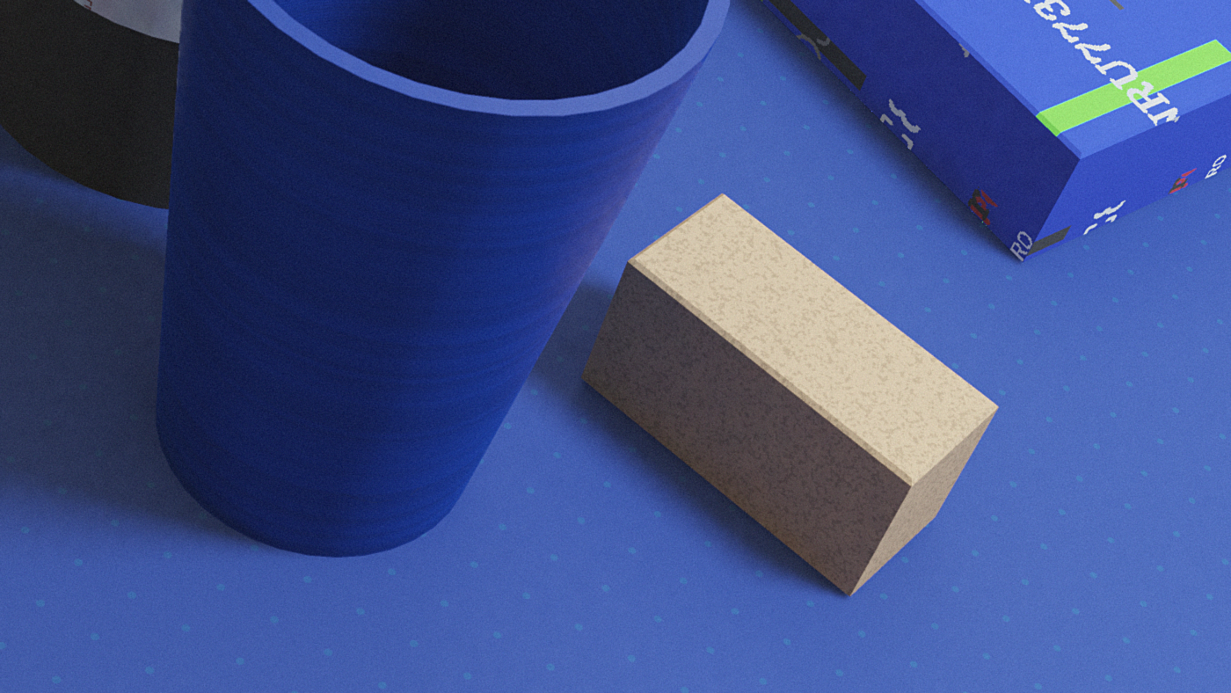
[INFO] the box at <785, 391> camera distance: 45.0 cm
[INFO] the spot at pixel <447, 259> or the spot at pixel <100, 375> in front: the spot at pixel <447, 259>
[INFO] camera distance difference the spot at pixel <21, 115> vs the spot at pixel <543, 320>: 7.3 cm
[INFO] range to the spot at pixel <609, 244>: 50.8 cm
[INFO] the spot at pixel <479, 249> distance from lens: 37.6 cm
